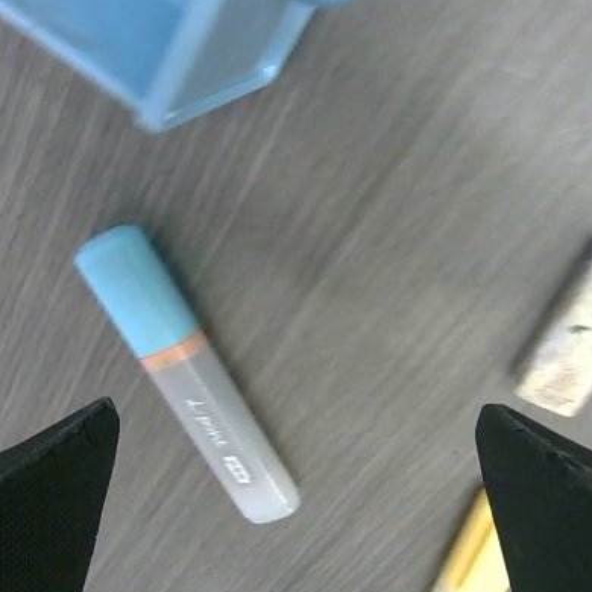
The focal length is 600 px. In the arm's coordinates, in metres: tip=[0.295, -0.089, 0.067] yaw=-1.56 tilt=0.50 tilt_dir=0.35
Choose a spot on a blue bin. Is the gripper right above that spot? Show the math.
Blue bin: at (175, 43)
Going straight down, the gripper lands at: (334, 329)
Gap right in the image ~ -0.016 m
Gap up in the image ~ 0.081 m
Image right, in the arm's axes = (cos(yaw), sin(yaw)) = (cos(-1.56), sin(-1.56)) = (0.011, -1.000)
Image up, in the arm's axes = (-sin(yaw), cos(yaw)) = (1.000, 0.011)
Move = gap right * image right + gap up * image up = -0.016 * (0.011, -1.000) + 0.081 * (1.000, 0.011) = (0.081, 0.017) m
Target = tip + move = (0.295, -0.089) + (0.081, 0.017) = (0.376, -0.072) m
Length of the move = sqrt(0.081**2 + 0.017**2) = 0.083 m
Lined up (within 0.02 m)? 0.083 >= 0.02, so no
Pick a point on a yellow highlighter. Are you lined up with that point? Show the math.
Yellow highlighter: at (469, 589)
Going straight down, the gripper lands at: (334, 329)
Gap right in the image ~ 0.054 m
Gap up in the image ~ -0.096 m
Image right, in the arm's axes = (cos(yaw), sin(yaw)) = (cos(-1.56), sin(-1.56)) = (0.011, -1.000)
Image up, in the arm's axes = (-sin(yaw), cos(yaw)) = (1.000, 0.011)
Move = gap right * image right + gap up * image up = 0.054 * (0.011, -1.000) + (-0.096) * (1.000, 0.011) = (-0.095, -0.055) m
Target = tip + move = (0.295, -0.089) + (-0.095, -0.055) = (0.200, -0.144) m
Length of the move = sqrt((-0.095)**2 + (-0.055)**2) = 0.110 m
Lined up (within 0.02 m)? 0.110 >= 0.02, so no
